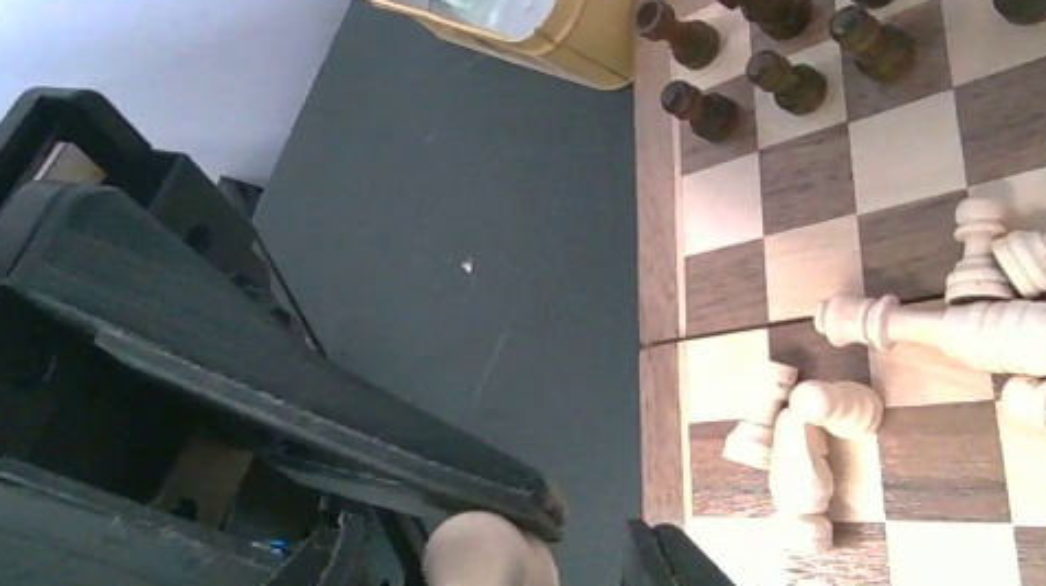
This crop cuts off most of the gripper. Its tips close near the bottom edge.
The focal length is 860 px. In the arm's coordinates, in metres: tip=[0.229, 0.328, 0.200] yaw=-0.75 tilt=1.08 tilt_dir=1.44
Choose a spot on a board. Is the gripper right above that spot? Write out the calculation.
Board: at (987, 569)
Going straight down, the gripper lands at: (497, 569)
Offset right in the picture ≈ -0.008 m, ignoring height (the point only appears right of the landing spot because of the viewpoint)
Offset up in the picture ≈ 0.000 m
Picture right, in the arm's axes = (cos(yaw), sin(yaw)) = (cos(-0.75), sin(-0.75)) = (0.732, -0.682)
Picture up, in the arm's axes = (-sin(yaw), cos(yaw)) = (0.682, 0.732)
Move = offset right × picture right + offset up × picture up = -0.008 × (0.732, -0.682) + 0.000 × (0.682, 0.732) = (-0.006, 0.005) m
New position = tip + move = (0.229, 0.328) + (-0.006, 0.005) = (0.223, 0.333) m
Distance to move = √((-0.006)² + 0.005²) = 0.008 m
Lined up (within 0.02 m)? 0.008 < 0.02, so yes
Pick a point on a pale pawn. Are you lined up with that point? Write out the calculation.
Pale pawn: at (1036, 257)
Going straight down, the gripper lands at: (497, 569)
Offset right in the picture ≈ 0.021 m
Offset up in the picture ≈ 0.070 m
Picture right, in the arm's axes = (cos(yaw), sin(yaw)) = (cos(-0.75), sin(-0.75)) = (0.732, -0.682)
Picture up, in the arm's axes = (-sin(yaw), cos(yaw)) = (0.682, 0.732)
Move = offset right × picture right + offset up × picture up = 0.021 × (0.732, -0.682) + 0.070 × (0.682, 0.732) = (0.063, 0.037) m
New position = tip + move = (0.229, 0.328) + (0.063, 0.037) = (0.292, 0.365) m
Distance to move = √(0.063² + 0.037²) = 0.073 m
Lined up (within 0.02 m)? 0.073 ≥ 0.02, so no
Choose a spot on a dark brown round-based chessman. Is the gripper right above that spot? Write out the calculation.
Dark brown round-based chessman: at (880, 47)
Going straight down, the gripper lands at: (497, 569)
Offset right in the picture ≈ -0.005 m, ignoring height (the point only appears right of the landing spot because of the viewpoint)
Offset up in the picture ≈ 0.140 m
Picture right, in the arm's axes = (cos(yaw), sin(yaw)) = (cos(-0.75), sin(-0.75)) = (0.732, -0.682)
Picture up, in the arm's axes = (-sin(yaw), cos(yaw)) = (0.682, 0.732)
Move = offset right × picture right + offset up × picture up = -0.005 × (0.732, -0.682) + 0.140 × (0.682, 0.732) = (0.092, 0.106) m
New position = tip + move = (0.229, 0.328) + (0.092, 0.106) = (0.321, 0.434) m
Distance to move = √(0.092² + 0.106²) = 0.140 m
Lined up (within 0.02 m)? 0.140 ≥ 0.02, so no
